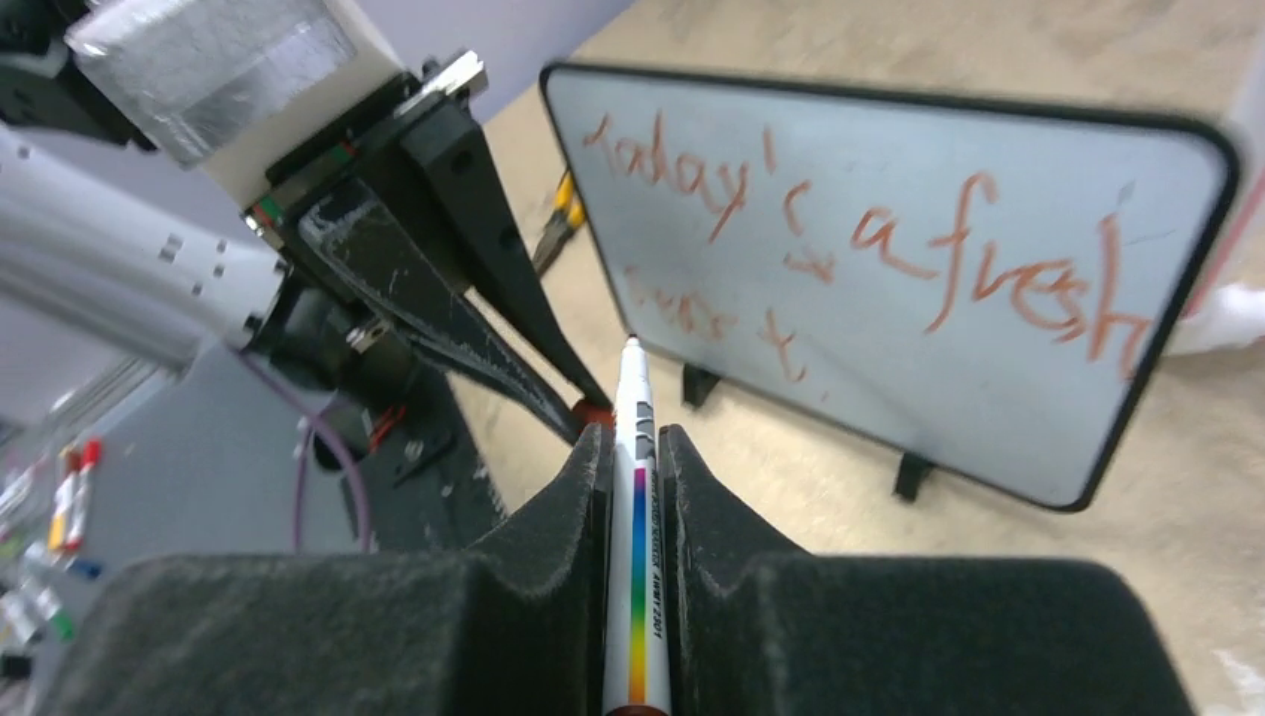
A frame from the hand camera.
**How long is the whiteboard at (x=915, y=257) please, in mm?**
Approximately 299 mm

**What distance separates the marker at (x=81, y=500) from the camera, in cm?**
Approximately 70.7 cm

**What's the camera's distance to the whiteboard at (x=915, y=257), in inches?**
Approximately 10.5 in

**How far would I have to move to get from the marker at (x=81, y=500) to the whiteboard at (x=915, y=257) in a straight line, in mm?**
Approximately 878 mm

